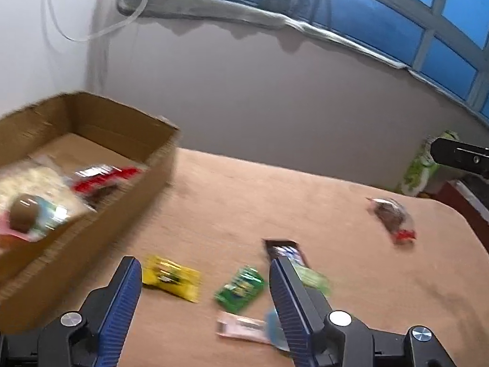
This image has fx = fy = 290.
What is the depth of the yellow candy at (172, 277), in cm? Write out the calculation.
True size ~ 2.5 cm
Edges: (167, 293), (177, 263)
Size in the image = sqrt((177 - 167)**2 + (293 - 263)**2) = 32 px
Distance = focal length * true size / size in the image = 290 * 2.5 / 32 = 22.7 cm
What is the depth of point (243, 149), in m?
0.851
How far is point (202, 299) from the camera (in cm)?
21.8
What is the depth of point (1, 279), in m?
0.166
